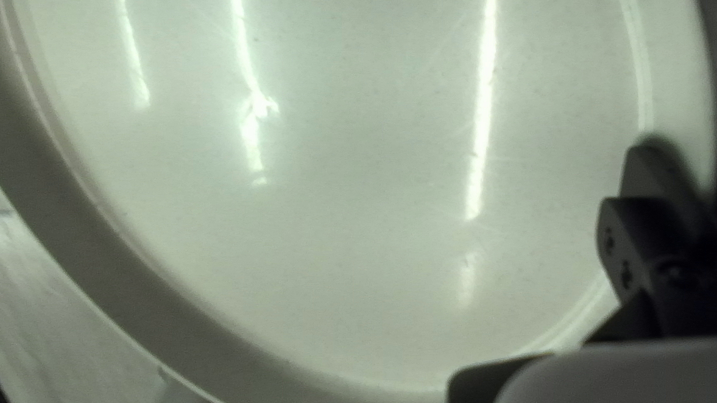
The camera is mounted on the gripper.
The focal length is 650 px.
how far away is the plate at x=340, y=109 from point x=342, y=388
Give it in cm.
Approx. 10.5 cm

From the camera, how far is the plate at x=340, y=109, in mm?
Approx. 204 mm

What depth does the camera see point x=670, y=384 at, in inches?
Approx. 3.0 in

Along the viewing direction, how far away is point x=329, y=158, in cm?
Approx. 21.5 cm

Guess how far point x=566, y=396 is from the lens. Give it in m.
Approx. 0.077 m

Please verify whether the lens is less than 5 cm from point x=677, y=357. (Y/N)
N

